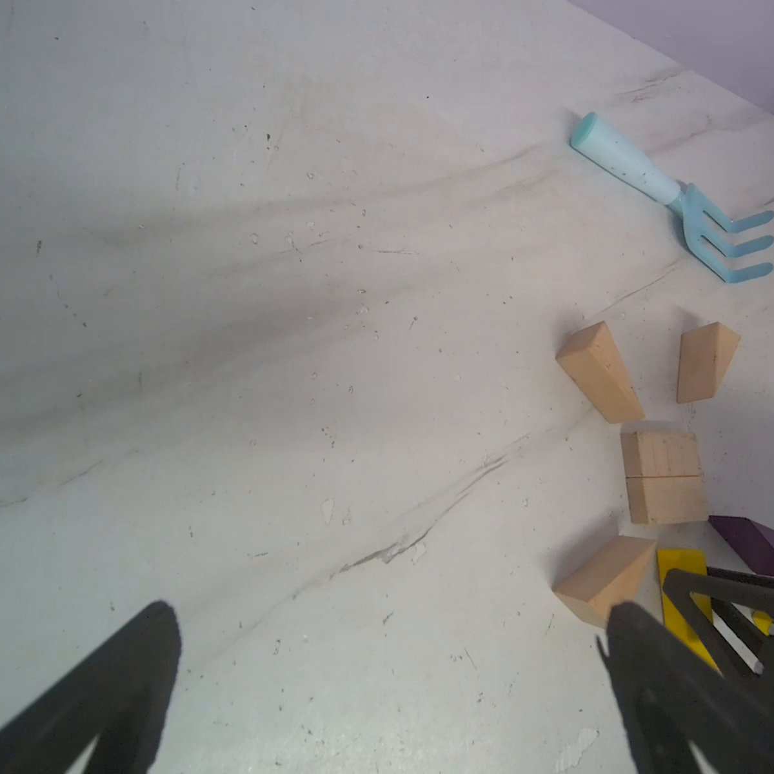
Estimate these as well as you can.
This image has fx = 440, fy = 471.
Where does the light-blue toy rake located at (598,140) sit relative to the end effector, in its frame, along all three axes?
right: 15.7 centimetres; up: 9.1 centimetres; forward: 31.9 centimetres
